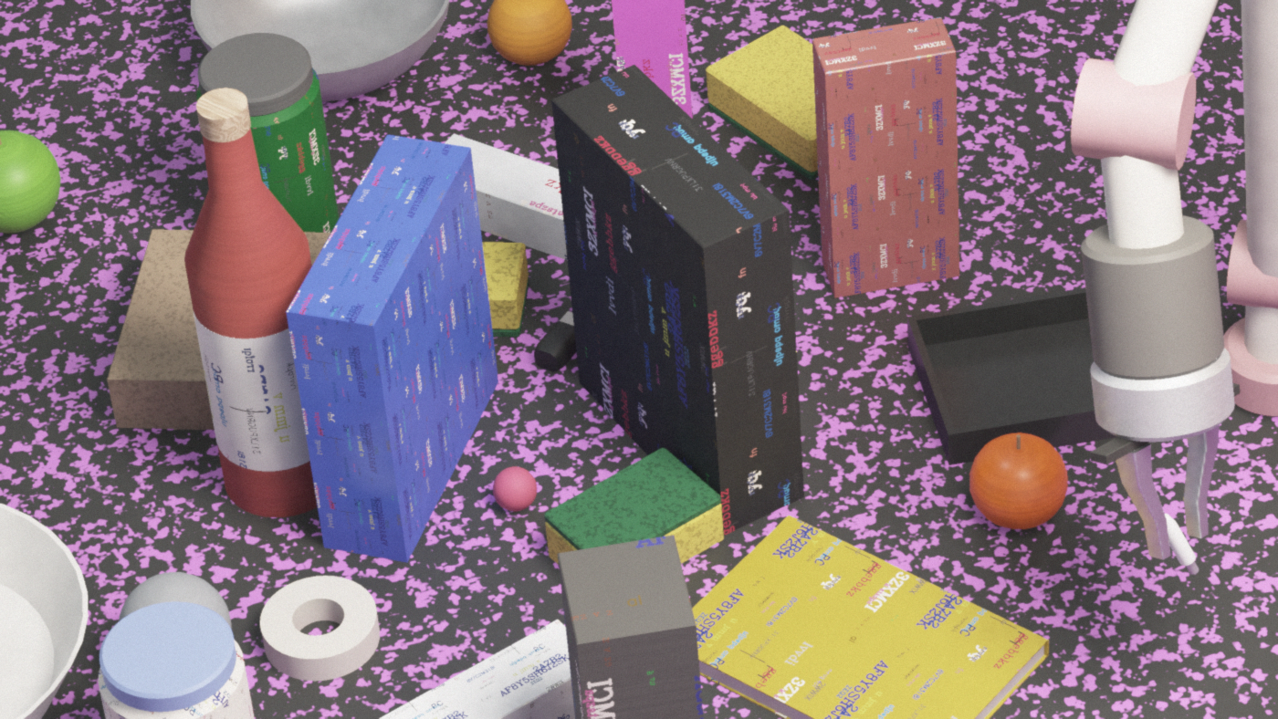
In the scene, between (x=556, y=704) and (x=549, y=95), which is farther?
(x=549, y=95)

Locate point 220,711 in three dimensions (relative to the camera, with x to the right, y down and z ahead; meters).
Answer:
(-0.241, 0.202, 2.358)

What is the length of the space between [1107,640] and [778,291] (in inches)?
11.33

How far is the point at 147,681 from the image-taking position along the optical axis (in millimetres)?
2346

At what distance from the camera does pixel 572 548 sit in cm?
250.3

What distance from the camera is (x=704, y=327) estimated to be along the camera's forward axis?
2437mm

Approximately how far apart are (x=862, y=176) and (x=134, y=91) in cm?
58.2

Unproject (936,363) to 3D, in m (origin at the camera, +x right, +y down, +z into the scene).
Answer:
(0.192, 0.003, 2.649)

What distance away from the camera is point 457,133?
2865 mm

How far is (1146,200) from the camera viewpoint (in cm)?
221.0

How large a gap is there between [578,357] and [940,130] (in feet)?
0.901

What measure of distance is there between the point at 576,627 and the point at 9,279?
689mm

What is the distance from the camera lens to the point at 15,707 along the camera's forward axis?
246.9 centimetres

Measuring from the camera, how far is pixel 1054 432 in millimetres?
2578

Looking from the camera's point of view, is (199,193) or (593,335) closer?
(593,335)

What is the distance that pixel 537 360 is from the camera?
2.670 metres

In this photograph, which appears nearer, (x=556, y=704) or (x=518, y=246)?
(x=556, y=704)
